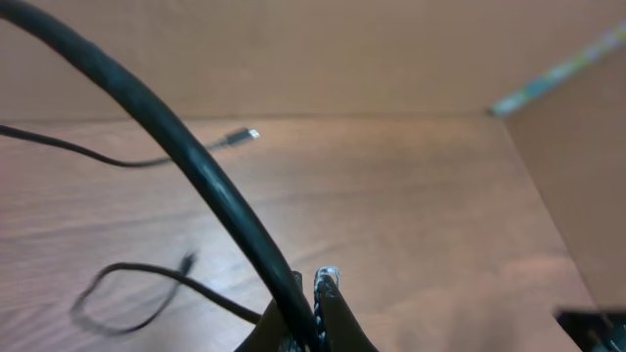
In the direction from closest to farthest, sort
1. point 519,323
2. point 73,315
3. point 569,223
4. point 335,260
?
point 73,315 < point 335,260 < point 519,323 < point 569,223

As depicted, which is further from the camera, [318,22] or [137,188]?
[137,188]

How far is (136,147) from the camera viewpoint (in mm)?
492

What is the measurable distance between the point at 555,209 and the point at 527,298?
26.6 cm

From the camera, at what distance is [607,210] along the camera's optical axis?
69.2 centimetres

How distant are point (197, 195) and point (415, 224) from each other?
411mm

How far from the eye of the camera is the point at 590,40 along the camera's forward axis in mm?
649

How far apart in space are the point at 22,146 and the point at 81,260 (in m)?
0.185

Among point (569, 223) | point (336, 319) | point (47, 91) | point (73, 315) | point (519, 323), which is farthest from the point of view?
point (569, 223)

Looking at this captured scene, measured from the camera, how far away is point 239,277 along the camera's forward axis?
47.2cm

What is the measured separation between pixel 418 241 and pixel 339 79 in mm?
339

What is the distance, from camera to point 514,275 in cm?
67.3

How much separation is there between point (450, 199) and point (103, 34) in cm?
66.7

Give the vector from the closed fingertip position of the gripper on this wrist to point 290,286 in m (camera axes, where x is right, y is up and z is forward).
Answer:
(-0.004, 0.010, -0.028)

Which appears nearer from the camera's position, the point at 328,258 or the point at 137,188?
the point at 137,188

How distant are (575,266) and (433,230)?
0.417 meters

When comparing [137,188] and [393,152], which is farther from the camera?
[393,152]

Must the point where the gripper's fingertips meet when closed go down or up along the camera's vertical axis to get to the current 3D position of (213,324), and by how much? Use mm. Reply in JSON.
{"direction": "down", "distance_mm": 170}

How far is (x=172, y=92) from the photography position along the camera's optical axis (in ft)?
1.554

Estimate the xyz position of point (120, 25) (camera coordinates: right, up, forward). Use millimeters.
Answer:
(-218, 170, 355)

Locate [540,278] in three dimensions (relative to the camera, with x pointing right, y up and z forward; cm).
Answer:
(50.2, -22.5, 69.7)

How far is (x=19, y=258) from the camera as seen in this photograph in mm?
388

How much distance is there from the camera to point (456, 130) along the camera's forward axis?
0.789 meters

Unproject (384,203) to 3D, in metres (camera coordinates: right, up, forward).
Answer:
(0.138, -0.053, 0.622)

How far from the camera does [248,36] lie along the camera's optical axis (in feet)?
1.372

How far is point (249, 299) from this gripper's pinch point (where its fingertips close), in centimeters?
40.9

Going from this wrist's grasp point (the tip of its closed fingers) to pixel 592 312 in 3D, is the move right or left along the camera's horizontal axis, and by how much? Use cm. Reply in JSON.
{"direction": "right", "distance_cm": 31.2}
